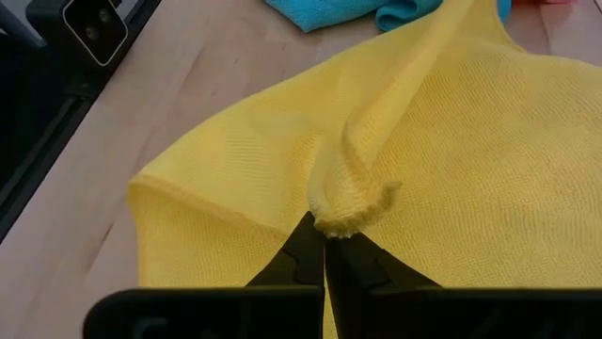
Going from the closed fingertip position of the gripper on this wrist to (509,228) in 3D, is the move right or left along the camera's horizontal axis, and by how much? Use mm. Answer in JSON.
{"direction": "right", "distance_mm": 99}

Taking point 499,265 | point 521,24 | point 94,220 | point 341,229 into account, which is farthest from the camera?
point 521,24

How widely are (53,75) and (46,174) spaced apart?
0.088 metres

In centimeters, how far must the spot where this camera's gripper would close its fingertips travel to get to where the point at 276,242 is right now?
6.0

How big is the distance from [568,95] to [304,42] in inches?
7.10

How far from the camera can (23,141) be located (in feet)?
0.665

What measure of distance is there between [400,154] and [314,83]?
2.70 inches

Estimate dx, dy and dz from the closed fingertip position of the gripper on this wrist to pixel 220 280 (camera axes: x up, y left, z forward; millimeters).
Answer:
(-37, 51, 46)

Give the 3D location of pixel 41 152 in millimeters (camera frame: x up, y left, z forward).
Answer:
(12, 170, 199)

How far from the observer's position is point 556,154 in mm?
169

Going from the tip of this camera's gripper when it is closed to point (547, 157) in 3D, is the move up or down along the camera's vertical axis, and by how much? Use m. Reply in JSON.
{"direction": "up", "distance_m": 0.026}

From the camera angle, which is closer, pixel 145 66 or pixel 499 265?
pixel 499 265

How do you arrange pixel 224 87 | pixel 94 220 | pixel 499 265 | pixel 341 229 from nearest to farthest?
pixel 341 229
pixel 499 265
pixel 94 220
pixel 224 87

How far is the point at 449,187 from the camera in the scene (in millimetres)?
170

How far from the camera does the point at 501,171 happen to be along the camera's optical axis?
0.169 meters

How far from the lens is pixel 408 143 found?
0.601 feet

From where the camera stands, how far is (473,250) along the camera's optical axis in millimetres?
157

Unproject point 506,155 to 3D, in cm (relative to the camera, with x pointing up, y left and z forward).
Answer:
(0.8, -11.8, 17.3)

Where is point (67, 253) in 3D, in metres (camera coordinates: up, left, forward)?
(-0.047, 0.130, 0.170)

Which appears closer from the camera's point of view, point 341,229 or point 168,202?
point 341,229

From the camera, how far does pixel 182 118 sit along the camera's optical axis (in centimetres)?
21.3

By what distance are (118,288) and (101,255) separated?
0.023 m

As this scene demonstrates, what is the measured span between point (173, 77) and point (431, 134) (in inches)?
7.38

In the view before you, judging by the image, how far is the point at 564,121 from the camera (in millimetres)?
177

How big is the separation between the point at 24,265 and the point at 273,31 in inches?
9.04

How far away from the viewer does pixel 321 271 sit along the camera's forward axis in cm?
6.6

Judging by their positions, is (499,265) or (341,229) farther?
(499,265)
